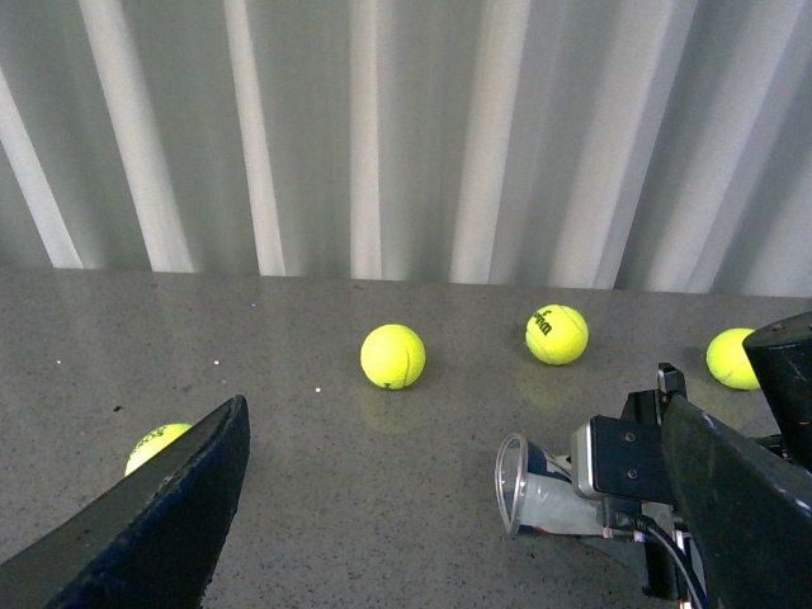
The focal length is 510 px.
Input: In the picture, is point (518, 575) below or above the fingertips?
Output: In the picture, point (518, 575) is below the fingertips.
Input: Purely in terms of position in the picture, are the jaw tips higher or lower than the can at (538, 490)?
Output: In the picture, the jaw tips appear higher than the can at (538, 490).
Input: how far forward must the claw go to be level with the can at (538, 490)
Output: Depth-wise, along the approach, the can at (538, 490) lies in front of the fingers by 13.9 cm.
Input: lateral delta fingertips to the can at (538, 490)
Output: The lateral move that lines the hand up with the can at (538, 490) is 7.4 cm right.
